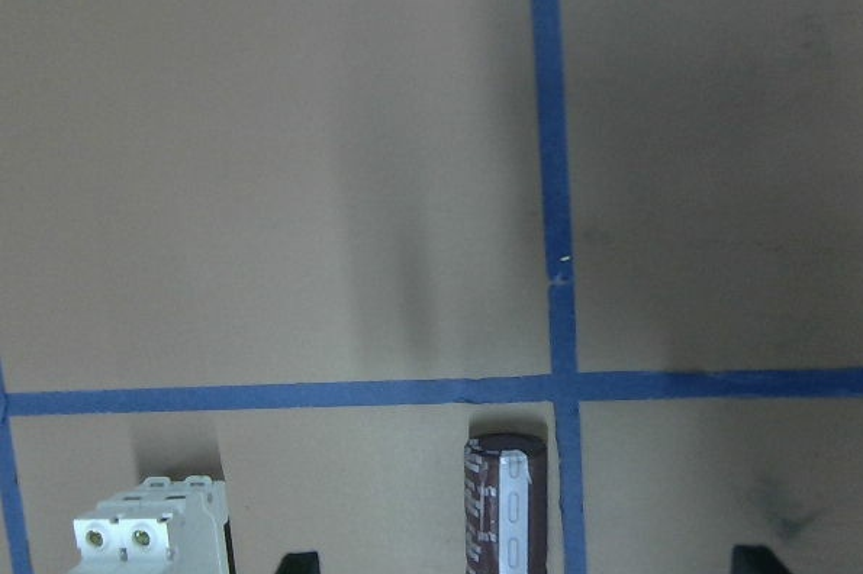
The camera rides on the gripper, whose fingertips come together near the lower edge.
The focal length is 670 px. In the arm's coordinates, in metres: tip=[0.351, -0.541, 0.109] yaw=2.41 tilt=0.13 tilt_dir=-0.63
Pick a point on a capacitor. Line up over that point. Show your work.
Capacitor: pixel (504, 463)
Spot straight below the gripper: (533, 455)
Gap right in the picture ≈ -0.011 m
Gap up in the picture ≈ -0.002 m
Picture right, in the arm's axes = (cos(yaw), sin(yaw)) = (cos(2.41), sin(2.41)) = (-0.744, 0.668)
Picture up, in the arm's axes = (-sin(yaw), cos(yaw)) = (-0.668, -0.744)
Move = gap right · picture right + gap up · picture up = -0.011 · (-0.744, 0.668) + (-0.002) · (-0.668, -0.744) = (0.010, -0.006) m
Target = tip + move = (0.351, -0.541) + (0.010, -0.006) = (0.361, -0.547) m
Length of the move = √(0.010² + (-0.006)²) = 0.012 m
Lined up already (within 0.02 m)? 0.012 < 0.02, so yes
